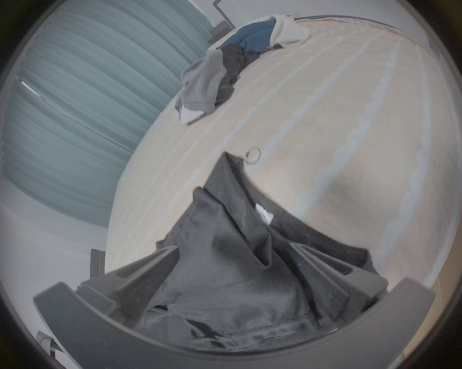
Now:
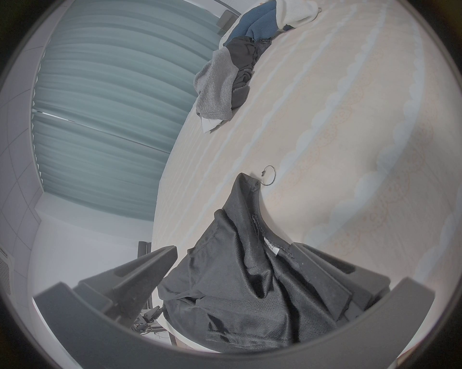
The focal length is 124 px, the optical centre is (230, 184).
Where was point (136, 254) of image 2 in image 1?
[89, 263]
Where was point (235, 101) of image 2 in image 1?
[219, 97]
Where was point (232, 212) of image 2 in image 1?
[215, 189]
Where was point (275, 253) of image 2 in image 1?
[268, 222]
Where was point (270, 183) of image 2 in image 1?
[255, 161]
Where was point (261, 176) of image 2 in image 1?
[245, 157]
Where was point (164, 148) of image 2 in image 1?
[128, 146]
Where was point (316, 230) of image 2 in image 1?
[305, 194]
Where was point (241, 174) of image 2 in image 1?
[225, 153]
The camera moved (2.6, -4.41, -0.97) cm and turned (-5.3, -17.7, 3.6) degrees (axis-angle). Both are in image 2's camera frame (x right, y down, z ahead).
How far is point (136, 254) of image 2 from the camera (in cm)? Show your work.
Same point in image 1: (89, 263)
Lens distortion: too large to triangulate
Depth ~ 179.3 cm
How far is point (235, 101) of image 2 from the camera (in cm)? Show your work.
Same point in image 1: (219, 97)
Lens distortion: too large to triangulate
Depth ~ 24.0 cm
